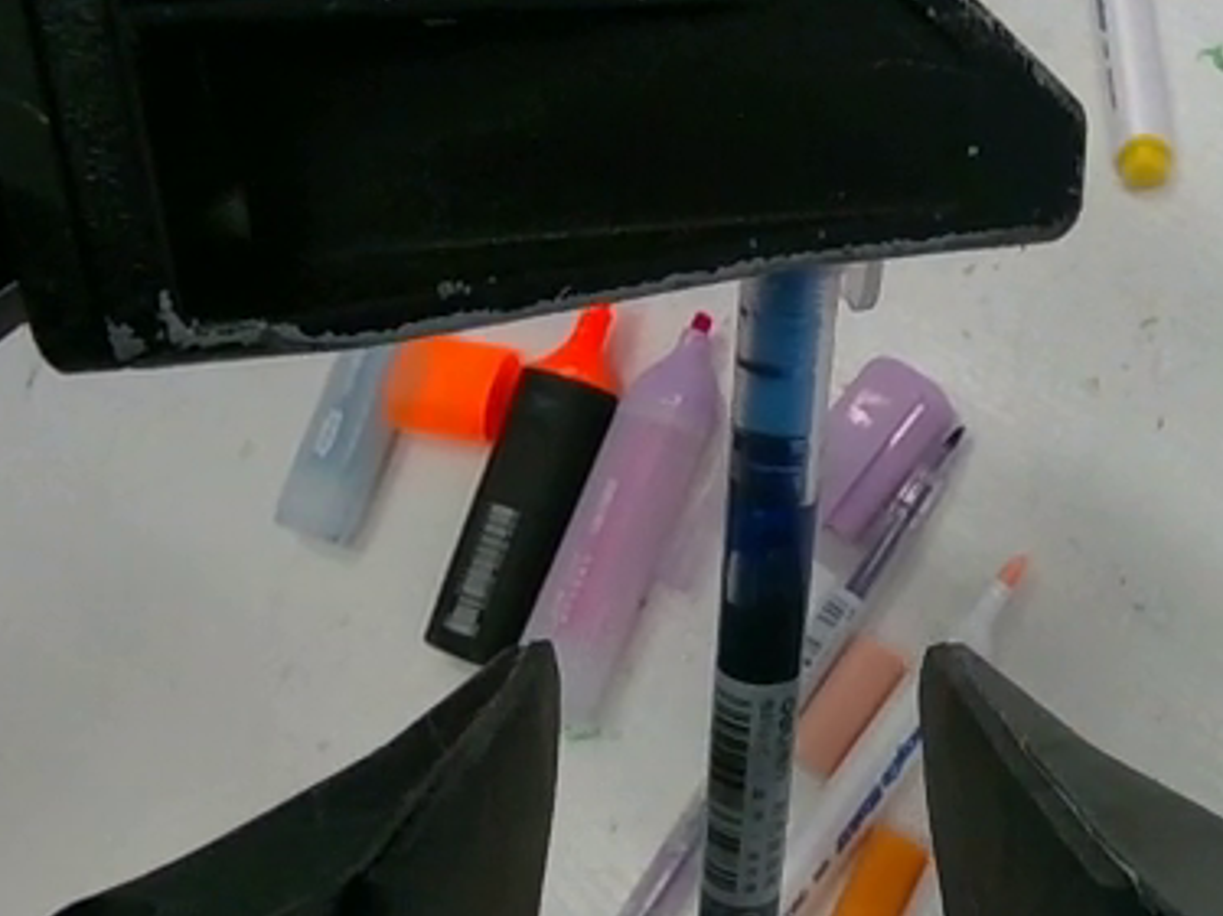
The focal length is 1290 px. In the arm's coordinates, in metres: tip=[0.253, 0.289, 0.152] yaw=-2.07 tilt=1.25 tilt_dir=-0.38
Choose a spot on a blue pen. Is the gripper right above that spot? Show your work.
Blue pen: at (790, 308)
Spot straight below the gripper: (965, 766)
Error right in the image ≈ 0.018 m (as if seen from straight overhead; perspective puts the point's pixel left of the landing spot)
Error up in the image ≈ 0.022 m
Image right, in the arm's axes = (cos(yaw), sin(yaw)) = (cos(-2.07), sin(-2.07)) = (-0.479, -0.878)
Image up, in the arm's axes = (-sin(yaw), cos(yaw)) = (0.878, -0.479)
Move = error right · image right + error up · image up = 0.018 · (-0.479, -0.878) + 0.022 · (0.878, -0.479) = (0.011, -0.026) m
New position = tip + move = (0.253, 0.289) + (0.011, -0.026) = (0.264, 0.263) m
Distance to move = √(0.011² + (-0.026)²) = 0.028 m
Lined up (within 0.02 m)? 0.028 ≥ 0.02, so no
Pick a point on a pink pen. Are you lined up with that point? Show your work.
Pink pen: at (637, 493)
Spot straight below the gripper: (965, 766)
Error right in the image ≈ -0.072 m
Error up in the image ≈ 0.065 m
Image right, in the arm's axes = (cos(yaw), sin(yaw)) = (cos(-2.07), sin(-2.07)) = (-0.479, -0.878)
Image up, in the arm's axes = (-sin(yaw), cos(yaw)) = (0.878, -0.479)
Move = error right · image right + error up · image up = -0.072 · (-0.479, -0.878) + 0.065 · (0.878, -0.479) = (0.092, 0.032) m
New position = tip + move = (0.253, 0.289) + (0.092, 0.032) = (0.345, 0.321) m
Distance to move = √(0.092² + 0.032²) = 0.097 m
Lined up (within 0.02 m)? 0.097 ≥ 0.02, so no
